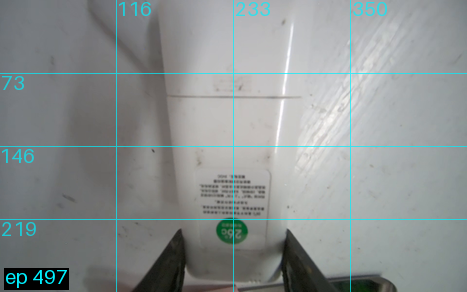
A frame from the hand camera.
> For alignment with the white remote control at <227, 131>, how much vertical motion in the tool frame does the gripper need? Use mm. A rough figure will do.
Moving 61 mm up aligns it.
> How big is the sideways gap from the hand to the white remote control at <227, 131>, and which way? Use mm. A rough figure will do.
Estimate: 1 mm to the left.
